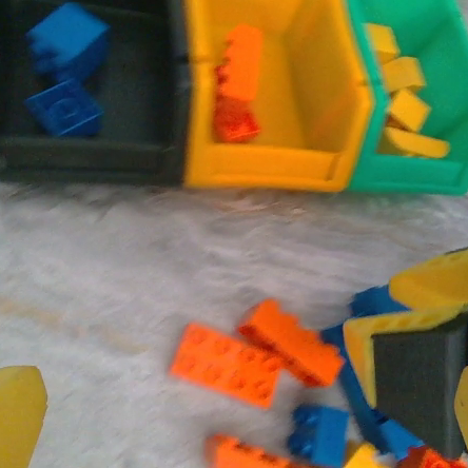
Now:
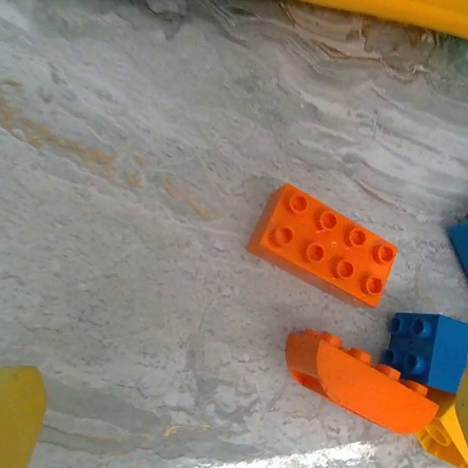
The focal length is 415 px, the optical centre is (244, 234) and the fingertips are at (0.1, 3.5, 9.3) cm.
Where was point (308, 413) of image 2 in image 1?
out of view
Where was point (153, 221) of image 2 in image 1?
[92, 361]
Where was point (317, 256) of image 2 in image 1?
[218, 375]
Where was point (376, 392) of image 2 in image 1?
out of view
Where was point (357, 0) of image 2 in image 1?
[232, 181]
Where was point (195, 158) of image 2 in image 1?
[124, 307]
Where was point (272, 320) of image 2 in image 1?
[191, 428]
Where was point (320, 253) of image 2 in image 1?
[220, 372]
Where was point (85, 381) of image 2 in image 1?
out of view
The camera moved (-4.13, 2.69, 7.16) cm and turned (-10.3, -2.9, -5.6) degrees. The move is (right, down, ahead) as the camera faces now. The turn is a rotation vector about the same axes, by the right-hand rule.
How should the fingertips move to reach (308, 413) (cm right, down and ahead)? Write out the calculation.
Same point in image 1: out of view, so can't triangulate
Depth by eye ≈ 19.1 cm
Right of the camera = (x - centre x) * depth / focal length = (308 - 244) * 19.1 / 415 = 2.9 cm
Down from the camera = (y - centre y) * depth / focal length = (413 - 234) * 19.1 / 415 = 8.2 cm
From the fingertips = (right, down, depth) - fingertips = (2.9, 8.2, 19.1) - (0.1, 3.5, 9.3) = (2.8, 4.7, 9.8) cm
Between the fingers? no
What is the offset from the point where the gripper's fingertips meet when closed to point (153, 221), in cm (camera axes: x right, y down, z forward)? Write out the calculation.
Same point in image 1: (92, 361)
Lens distortion: small
Corrected for the turn = (92, 361) rotated by (10.3, 2.9, 5.6) degrees = (113, 268)
Parallax in y = 268 - 221 = 47 px
Pixels from centre = 268 - 234 = 34 px
Depth = (focal length * move down - pixels from centre * move ahead) / parallax = (415 * 2.69 - 34 * 7.16) / 47 = (1116.35 - 243.44) / 47 = 872.91 / 47 = 18.6 cm
Right of the camera = (x - centre x) * depth / focal length = (153 - 244) * 18.6 / 415 = -4.1 cm
Down from the camera = (y - centre y) * depth / focal length = (221 - 234) * 18.6 / 415 = -0.6 cm
From the fingertips = (right, down, depth) - fingertips = (-4.1, -0.6, 18.6) - (0.1, 3.5, 9.3) = (-4.2, -4.1, 9.3) cm
Between the fingers? no
